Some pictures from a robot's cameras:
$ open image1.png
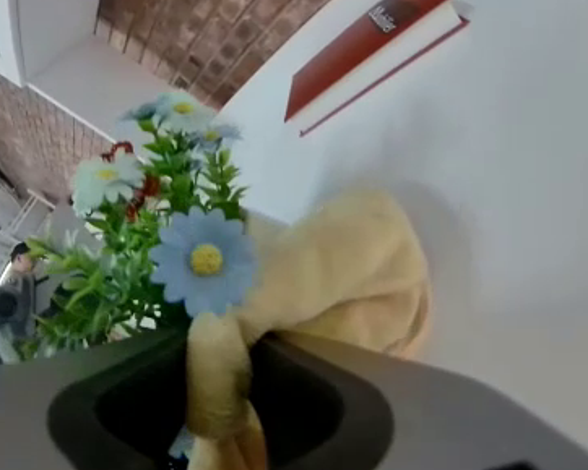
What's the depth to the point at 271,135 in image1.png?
About 440 millimetres.

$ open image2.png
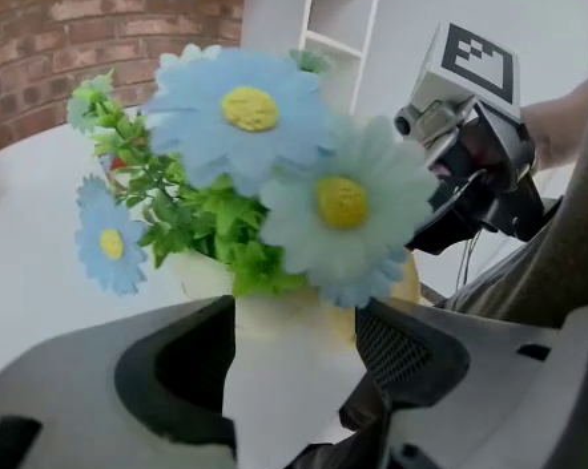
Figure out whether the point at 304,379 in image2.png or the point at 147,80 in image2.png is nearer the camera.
The point at 304,379 in image2.png.

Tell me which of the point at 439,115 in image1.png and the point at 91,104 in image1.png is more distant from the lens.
The point at 91,104 in image1.png.

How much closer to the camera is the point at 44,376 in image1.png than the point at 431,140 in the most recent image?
74 millimetres.

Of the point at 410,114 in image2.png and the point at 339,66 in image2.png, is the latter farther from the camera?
Yes.

